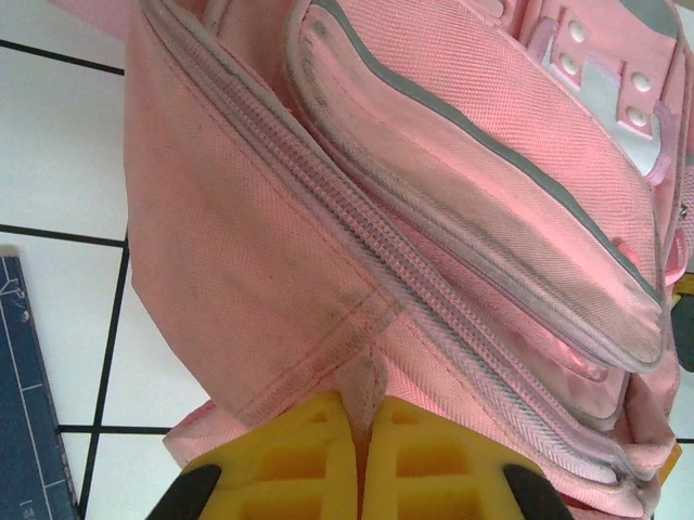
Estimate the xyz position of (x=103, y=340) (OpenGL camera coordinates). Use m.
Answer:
(-0.131, -0.043, -0.232)

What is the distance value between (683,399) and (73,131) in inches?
19.30

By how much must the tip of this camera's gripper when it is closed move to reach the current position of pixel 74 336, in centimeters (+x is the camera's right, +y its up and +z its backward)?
(-14.6, -0.5, -13.4)

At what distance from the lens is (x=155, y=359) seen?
0.783 ft

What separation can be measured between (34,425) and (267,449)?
20.9 cm

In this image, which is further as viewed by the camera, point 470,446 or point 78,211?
point 78,211

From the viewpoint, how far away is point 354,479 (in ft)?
0.200

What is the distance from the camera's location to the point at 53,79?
0.237m

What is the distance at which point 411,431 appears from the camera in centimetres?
7.4

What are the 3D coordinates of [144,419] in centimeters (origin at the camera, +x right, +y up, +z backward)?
(-11.0, -8.6, -23.4)

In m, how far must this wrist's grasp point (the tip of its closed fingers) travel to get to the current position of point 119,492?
0.201

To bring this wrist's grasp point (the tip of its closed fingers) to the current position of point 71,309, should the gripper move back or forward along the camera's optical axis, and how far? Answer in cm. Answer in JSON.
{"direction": "forward", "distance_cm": 13.5}

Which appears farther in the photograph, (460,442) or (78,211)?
(78,211)

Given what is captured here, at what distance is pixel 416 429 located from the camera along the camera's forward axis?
7.4 centimetres

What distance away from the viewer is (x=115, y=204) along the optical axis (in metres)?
0.240

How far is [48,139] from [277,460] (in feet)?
0.799

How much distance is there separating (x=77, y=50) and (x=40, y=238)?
0.110 metres

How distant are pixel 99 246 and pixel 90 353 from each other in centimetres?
5.8

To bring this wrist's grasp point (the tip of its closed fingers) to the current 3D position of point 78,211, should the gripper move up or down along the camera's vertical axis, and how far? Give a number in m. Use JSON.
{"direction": "up", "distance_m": 0.062}

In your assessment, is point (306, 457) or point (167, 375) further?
point (167, 375)

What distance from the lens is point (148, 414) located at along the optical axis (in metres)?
0.235

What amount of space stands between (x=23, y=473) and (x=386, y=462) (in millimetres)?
230

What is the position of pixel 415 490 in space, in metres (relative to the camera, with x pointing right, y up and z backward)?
(0.010, -0.031, -0.059)

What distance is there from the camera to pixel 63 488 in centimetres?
21.5

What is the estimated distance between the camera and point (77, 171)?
0.236 metres
